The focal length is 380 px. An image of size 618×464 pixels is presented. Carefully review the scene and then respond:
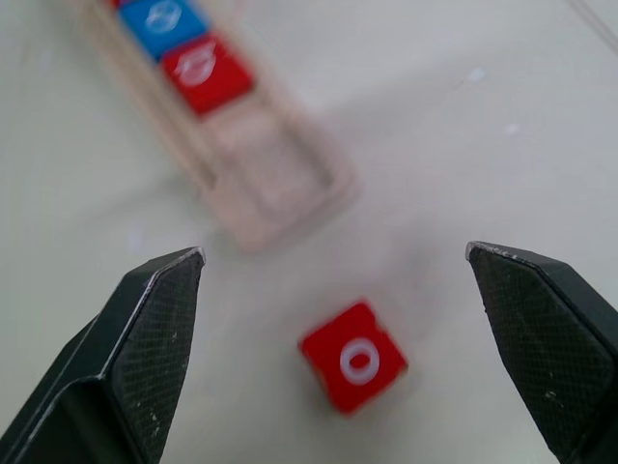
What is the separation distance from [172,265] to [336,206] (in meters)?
0.09

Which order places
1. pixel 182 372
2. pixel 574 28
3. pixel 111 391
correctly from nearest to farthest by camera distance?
pixel 111 391 → pixel 182 372 → pixel 574 28

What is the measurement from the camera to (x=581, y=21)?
0.20 metres

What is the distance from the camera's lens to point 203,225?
150mm

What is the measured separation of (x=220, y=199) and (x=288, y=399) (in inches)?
3.14

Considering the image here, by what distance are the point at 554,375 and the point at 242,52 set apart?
167mm

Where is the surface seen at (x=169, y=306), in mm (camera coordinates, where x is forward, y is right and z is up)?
(77, -27, -15)

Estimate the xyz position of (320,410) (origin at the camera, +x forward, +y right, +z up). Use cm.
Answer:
(12.3, 0.5, -5.8)

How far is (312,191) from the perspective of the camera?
0.524 feet

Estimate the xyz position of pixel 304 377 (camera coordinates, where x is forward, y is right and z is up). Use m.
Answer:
(0.127, 0.000, -0.049)

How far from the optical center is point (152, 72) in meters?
0.17

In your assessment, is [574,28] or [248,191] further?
[574,28]

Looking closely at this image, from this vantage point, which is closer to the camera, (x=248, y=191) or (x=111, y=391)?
(x=111, y=391)

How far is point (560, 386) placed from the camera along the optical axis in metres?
0.07

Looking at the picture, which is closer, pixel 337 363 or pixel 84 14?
pixel 337 363

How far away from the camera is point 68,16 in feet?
0.56

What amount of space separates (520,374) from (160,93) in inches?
6.43

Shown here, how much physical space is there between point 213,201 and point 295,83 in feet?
0.22

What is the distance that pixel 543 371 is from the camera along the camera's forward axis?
7.2 centimetres

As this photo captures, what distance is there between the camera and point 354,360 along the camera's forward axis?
0.12 metres

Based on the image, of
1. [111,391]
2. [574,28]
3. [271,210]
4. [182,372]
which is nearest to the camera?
[111,391]

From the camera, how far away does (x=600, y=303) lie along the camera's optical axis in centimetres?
6.4
